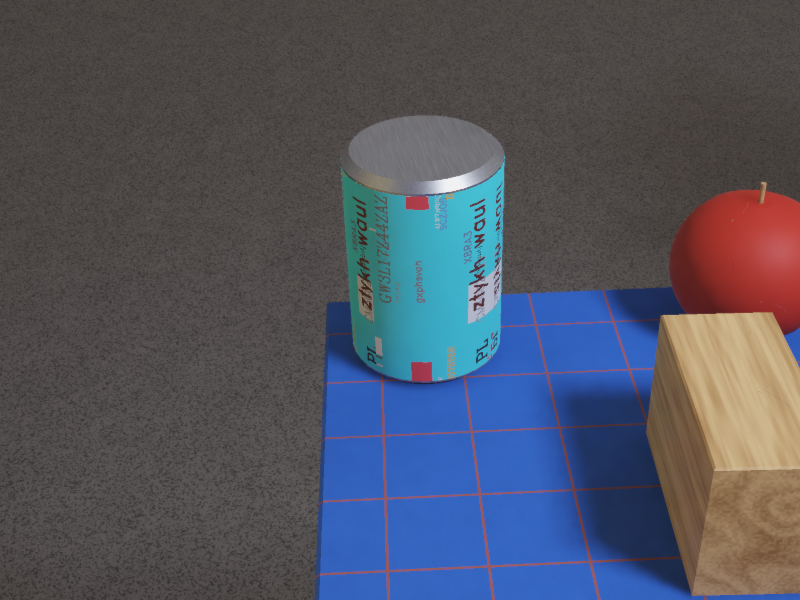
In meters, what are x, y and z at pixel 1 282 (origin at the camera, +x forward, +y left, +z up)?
(2.282, 0.831, 0.036)

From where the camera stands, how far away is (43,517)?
1715 mm

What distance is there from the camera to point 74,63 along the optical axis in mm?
3270

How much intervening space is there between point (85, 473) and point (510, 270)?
0.94m

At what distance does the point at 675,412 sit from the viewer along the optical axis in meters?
0.43

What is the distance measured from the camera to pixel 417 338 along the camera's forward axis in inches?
19.92

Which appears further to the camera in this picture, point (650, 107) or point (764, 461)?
point (650, 107)

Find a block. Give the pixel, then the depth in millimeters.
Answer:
(729, 450), 385 millimeters

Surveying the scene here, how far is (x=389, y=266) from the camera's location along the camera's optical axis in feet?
1.60

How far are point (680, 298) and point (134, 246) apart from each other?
6.516 ft

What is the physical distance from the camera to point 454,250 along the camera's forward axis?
481 mm

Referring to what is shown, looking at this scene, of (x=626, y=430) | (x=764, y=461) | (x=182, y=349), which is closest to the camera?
(x=764, y=461)

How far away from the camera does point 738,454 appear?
15.10 inches

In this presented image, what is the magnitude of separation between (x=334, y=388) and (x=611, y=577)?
16.6 centimetres

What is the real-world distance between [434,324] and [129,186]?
7.324ft

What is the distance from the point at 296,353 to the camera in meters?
2.05

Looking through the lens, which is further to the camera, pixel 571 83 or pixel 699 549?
pixel 571 83

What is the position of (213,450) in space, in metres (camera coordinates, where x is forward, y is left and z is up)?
(1.830, 0.312, -0.252)
